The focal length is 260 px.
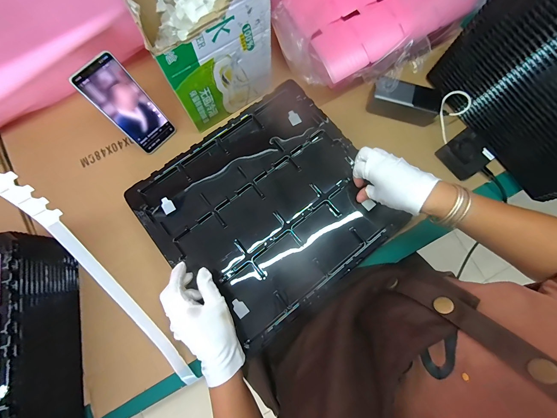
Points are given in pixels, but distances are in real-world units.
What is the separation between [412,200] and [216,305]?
0.32 metres

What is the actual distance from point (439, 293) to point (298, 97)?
396 mm

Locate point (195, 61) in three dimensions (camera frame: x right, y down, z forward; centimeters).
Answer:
(-12.2, -21.7, 38.5)

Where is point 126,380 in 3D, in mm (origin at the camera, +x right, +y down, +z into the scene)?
(-270, 304, 463)

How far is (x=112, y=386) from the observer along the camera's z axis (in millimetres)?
447

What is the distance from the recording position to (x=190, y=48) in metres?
0.36

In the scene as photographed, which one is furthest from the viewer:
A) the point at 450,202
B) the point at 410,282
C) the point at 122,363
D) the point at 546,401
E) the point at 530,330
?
the point at 122,363

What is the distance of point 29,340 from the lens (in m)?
0.37

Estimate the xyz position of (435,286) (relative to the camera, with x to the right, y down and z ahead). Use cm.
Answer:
(16.4, 8.1, 27.1)

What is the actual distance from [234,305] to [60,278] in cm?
30.2

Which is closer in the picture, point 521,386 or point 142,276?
point 521,386

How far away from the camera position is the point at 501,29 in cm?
43.9

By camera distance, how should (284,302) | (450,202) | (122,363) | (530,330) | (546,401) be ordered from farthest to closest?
(122,363) > (284,302) > (450,202) > (530,330) > (546,401)

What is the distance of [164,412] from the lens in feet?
3.75

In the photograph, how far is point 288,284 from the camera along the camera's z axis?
0.42 meters

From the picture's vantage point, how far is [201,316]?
34.8 cm

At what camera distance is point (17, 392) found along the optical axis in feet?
1.10

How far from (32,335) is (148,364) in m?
0.20

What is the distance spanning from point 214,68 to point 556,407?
51.8 cm

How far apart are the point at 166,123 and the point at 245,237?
0.29m

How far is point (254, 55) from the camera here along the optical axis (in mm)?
445

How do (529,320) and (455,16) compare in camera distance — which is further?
(455,16)
